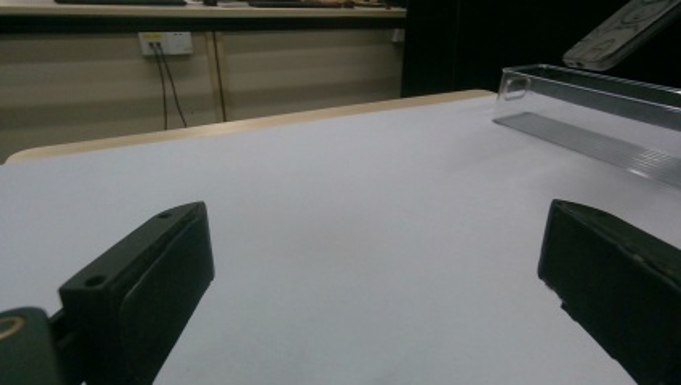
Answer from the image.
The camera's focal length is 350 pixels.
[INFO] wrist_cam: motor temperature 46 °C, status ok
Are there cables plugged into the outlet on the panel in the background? yes, there are
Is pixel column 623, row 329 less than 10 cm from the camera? Yes
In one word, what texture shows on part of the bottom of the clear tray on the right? ridged
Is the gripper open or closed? wide open
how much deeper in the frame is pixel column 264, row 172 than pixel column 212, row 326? ~15.2 cm
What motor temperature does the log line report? 46 °C
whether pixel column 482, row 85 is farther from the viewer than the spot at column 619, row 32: Yes
